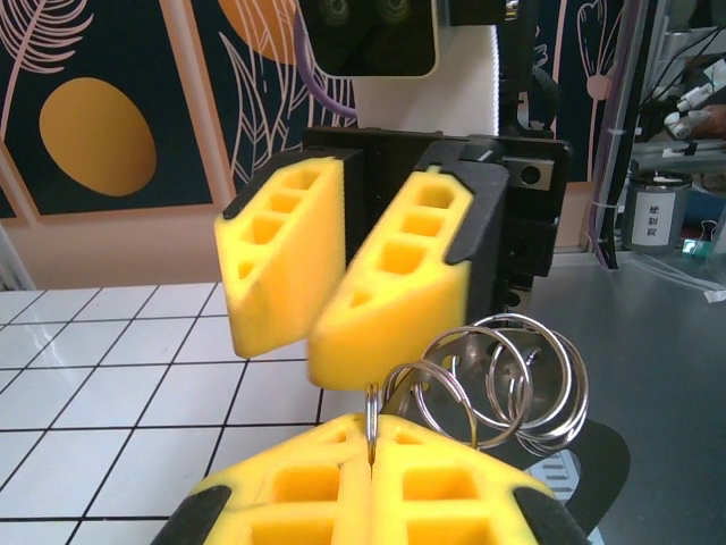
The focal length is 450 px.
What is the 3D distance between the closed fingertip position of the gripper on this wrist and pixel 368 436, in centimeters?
1.5

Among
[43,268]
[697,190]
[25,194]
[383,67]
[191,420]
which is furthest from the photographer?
[43,268]

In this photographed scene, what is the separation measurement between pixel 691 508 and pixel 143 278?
2.676ft

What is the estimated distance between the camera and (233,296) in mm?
103

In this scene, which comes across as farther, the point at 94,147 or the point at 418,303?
the point at 94,147

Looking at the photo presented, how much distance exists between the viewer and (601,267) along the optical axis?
67.4 centimetres

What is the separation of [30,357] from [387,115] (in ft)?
2.16

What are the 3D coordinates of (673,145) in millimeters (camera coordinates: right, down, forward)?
(758, -313, 1078)

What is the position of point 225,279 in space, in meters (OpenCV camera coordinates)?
(-0.033, 0.001, 0.108)

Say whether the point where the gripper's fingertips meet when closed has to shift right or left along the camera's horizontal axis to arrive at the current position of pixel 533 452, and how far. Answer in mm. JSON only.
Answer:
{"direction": "right", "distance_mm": 36}

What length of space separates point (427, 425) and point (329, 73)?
0.374 ft

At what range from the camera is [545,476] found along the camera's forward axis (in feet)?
1.29

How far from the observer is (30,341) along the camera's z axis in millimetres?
634

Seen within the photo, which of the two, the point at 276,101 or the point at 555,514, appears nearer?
the point at 555,514

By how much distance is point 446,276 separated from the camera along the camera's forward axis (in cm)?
9.6

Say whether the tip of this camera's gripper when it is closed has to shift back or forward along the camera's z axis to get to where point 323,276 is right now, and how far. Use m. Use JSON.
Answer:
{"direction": "forward", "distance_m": 0.046}

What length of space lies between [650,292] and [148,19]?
2.554ft

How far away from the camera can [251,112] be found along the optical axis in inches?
25.87

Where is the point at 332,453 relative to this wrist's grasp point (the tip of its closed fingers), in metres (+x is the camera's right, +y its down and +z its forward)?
(-0.006, -0.005, -0.019)

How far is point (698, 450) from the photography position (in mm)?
403

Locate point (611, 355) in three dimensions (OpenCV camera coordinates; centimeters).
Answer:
(29.0, 9.3, 51.5)

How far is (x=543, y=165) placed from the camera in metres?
0.14

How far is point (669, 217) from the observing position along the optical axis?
656mm

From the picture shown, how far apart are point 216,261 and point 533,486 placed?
77.7cm

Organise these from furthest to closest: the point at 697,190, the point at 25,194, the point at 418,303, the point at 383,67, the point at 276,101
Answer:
1. the point at 25,194
2. the point at 697,190
3. the point at 276,101
4. the point at 383,67
5. the point at 418,303

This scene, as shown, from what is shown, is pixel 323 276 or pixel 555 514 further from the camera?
pixel 323 276

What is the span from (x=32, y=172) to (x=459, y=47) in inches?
32.19
